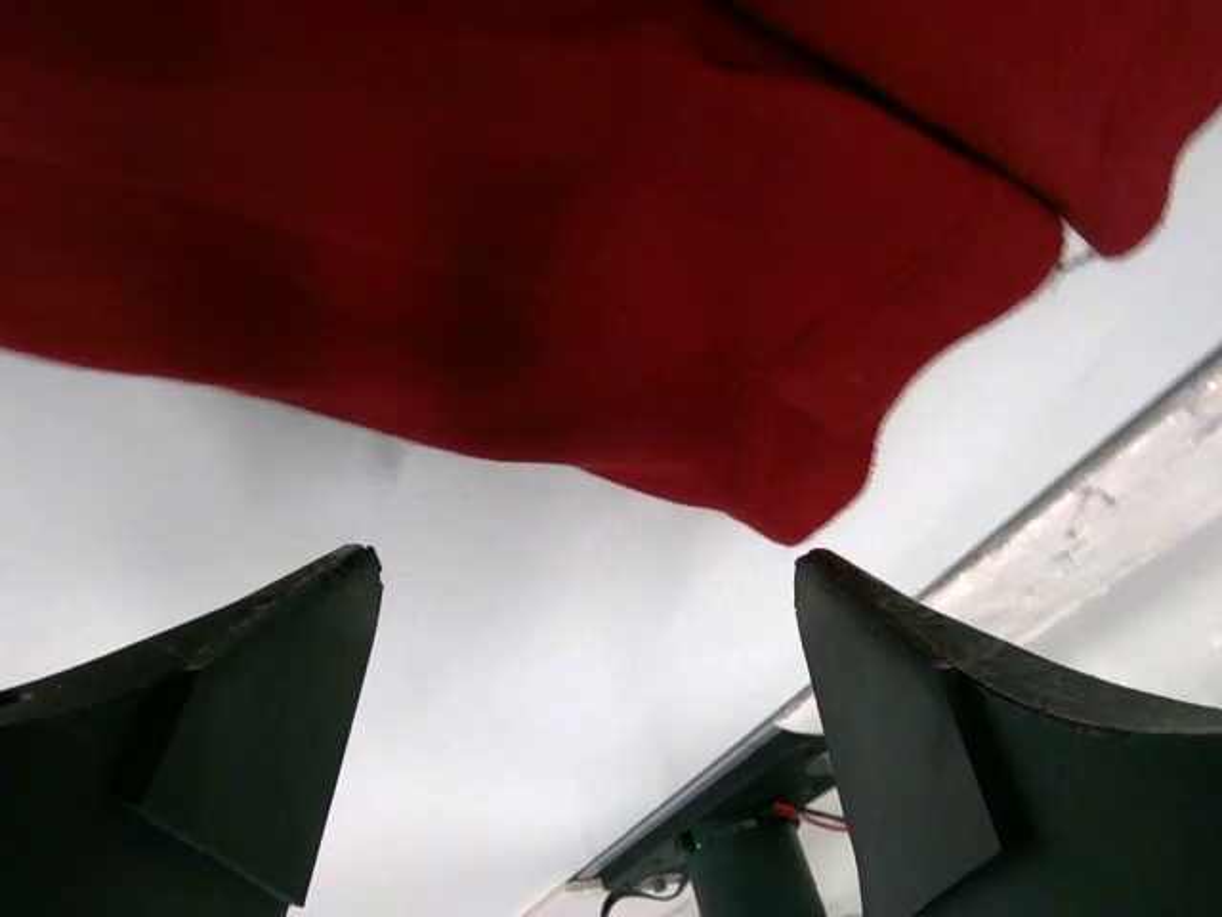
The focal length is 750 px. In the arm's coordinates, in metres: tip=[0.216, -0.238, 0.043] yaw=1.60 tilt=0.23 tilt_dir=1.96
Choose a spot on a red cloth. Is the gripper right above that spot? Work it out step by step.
Red cloth: at (604, 237)
Going straight down, the gripper lands at: (568, 475)
Error right in the image ≈ 0.009 m
Error up in the image ≈ 0.058 m
Image right, in the arm's axes = (cos(yaw), sin(yaw)) = (cos(1.60), sin(1.60)) = (-0.029, 1.000)
Image up, in the arm's axes = (-sin(yaw), cos(yaw)) = (-1.000, -0.029)
Move = error right × image right + error up × image up = 0.009 × (-0.029, 1.000) + 0.058 × (-1.000, -0.029) = (-0.058, 0.007) m
Target = tip + move = (0.216, -0.238) + (-0.058, 0.007) = (0.158, -0.231) m
Distance to move = √((-0.058)² + 0.007²) = 0.058 m
Lined up (within 0.02 m)? 0.058 ≥ 0.02, so no
